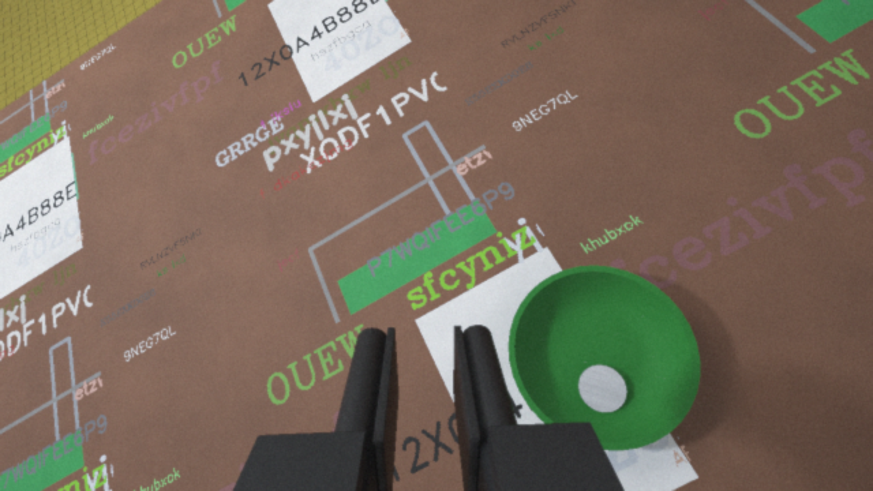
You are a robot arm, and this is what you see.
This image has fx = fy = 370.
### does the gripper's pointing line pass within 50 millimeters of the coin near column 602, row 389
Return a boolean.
false

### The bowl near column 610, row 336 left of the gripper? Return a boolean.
false

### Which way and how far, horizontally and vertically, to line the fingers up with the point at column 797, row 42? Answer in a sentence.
The end effector points straight at the point at column 797, row 42 after shifting 204 millimeters to the right and 92 millimeters up.

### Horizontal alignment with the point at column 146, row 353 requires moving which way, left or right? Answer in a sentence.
With respect to the fingers, the point at column 146, row 353 is located on the left.

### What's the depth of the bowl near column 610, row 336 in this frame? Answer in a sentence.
The photo places the bowl near column 610, row 336 at a depth of 180 millimeters.

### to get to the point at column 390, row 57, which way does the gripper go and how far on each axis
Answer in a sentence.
Relative to the gripper's fingertips, the point at column 390, row 57 is positioned 21 millimeters to the left, 89 millimeters up and 217 millimeters forward.

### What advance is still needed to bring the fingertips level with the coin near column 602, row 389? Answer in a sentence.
The coin near column 602, row 389 lies ahead of the gripper tips, along the gripper axis, by 45 millimeters.

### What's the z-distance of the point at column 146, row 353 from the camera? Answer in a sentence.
From the look of it, the point at column 146, row 353 is 248 millimeters from the camera.

